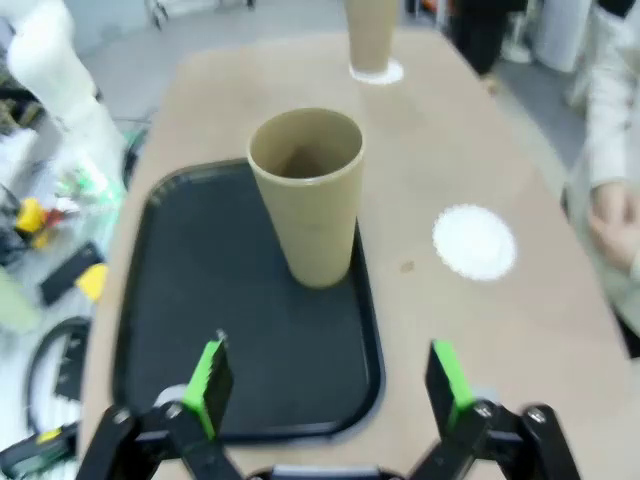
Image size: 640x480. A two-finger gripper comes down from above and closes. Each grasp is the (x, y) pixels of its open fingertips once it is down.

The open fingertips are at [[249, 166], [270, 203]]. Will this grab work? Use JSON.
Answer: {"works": false, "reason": "finger_hits_object"}

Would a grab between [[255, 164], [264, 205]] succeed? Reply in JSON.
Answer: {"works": false, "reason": "too_narrow"}

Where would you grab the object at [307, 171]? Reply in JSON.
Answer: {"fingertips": [[253, 203], [373, 179]]}

